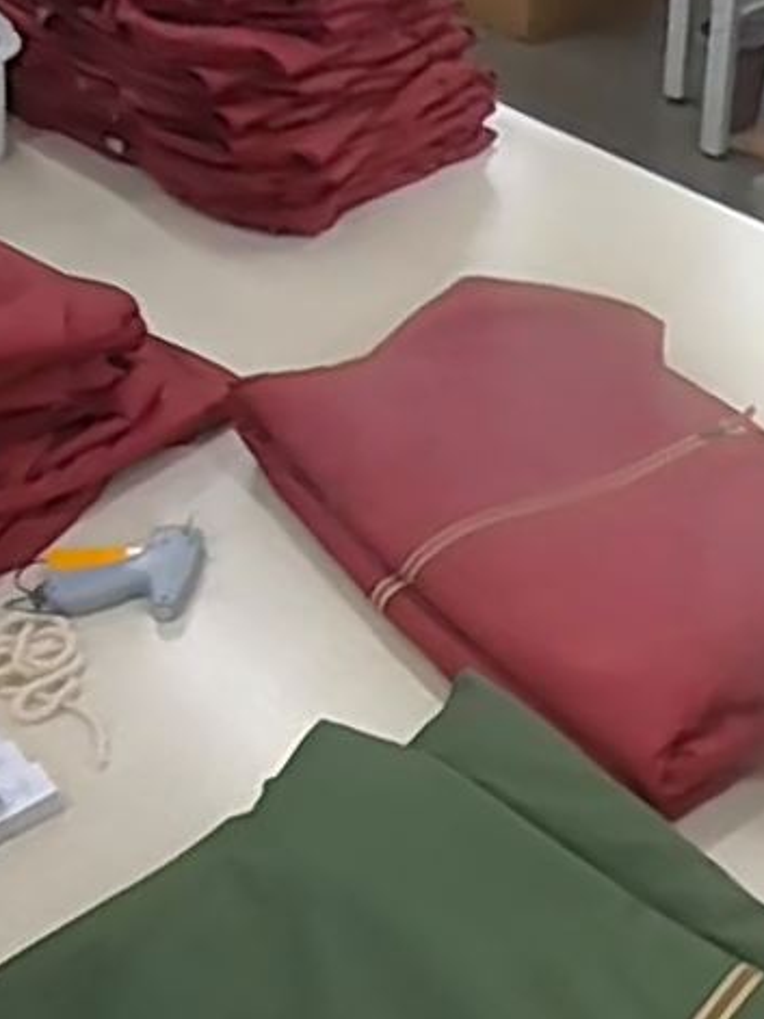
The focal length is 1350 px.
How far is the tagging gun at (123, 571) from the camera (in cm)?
104.1
